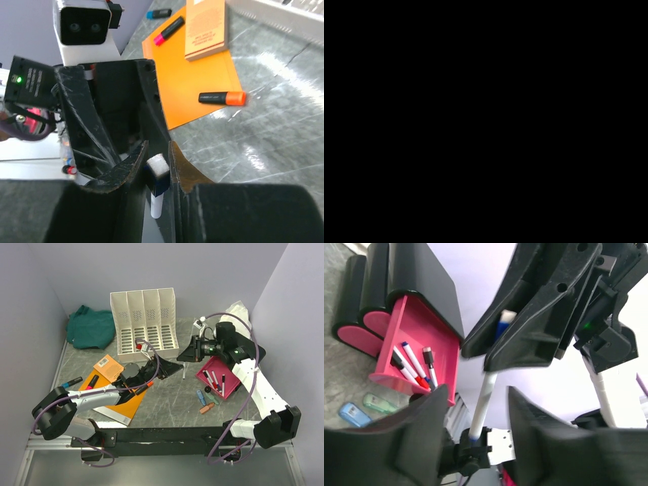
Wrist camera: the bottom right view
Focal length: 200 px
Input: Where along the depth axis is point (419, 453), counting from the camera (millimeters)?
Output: 85 mm.
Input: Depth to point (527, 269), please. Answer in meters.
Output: 0.148 m.
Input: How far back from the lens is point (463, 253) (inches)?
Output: 22.9 in.
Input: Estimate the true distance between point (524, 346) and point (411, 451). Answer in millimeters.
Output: 103 mm.
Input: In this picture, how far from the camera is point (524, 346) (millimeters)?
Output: 147 mm.
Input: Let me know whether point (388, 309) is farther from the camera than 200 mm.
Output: Yes.
